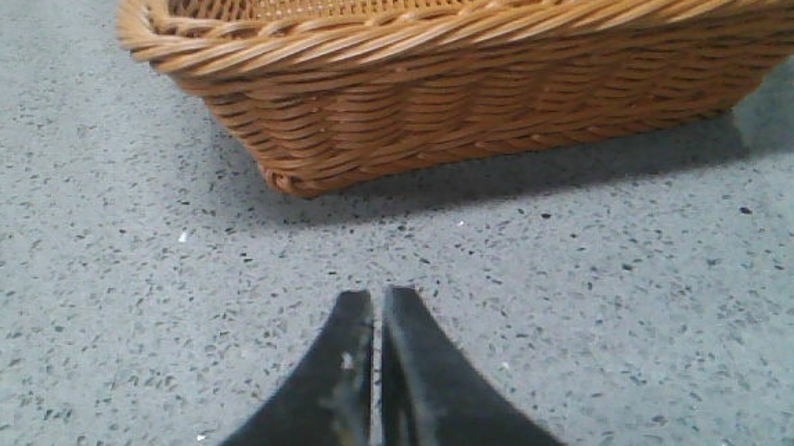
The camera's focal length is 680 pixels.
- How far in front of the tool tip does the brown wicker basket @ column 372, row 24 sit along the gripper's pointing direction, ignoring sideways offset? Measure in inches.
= 3.0
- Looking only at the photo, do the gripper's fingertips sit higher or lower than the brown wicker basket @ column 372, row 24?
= Lower.
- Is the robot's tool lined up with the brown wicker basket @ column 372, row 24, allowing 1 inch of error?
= No.
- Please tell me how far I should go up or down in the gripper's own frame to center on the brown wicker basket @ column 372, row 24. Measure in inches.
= 1.9 up
